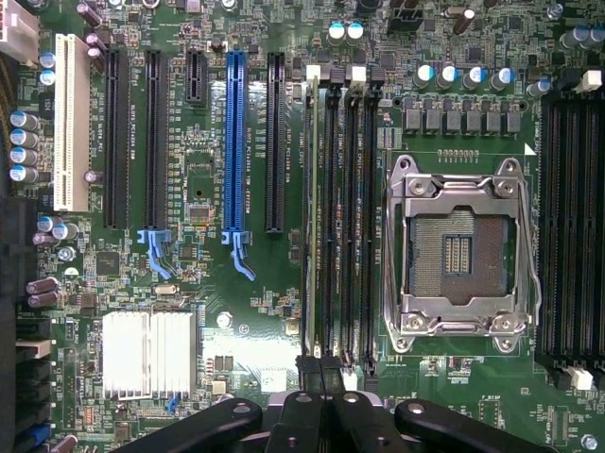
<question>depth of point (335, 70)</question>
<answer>17.5 centimetres.</answer>
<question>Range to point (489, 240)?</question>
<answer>19.4 centimetres.</answer>
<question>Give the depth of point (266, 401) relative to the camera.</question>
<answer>19.6 centimetres.</answer>
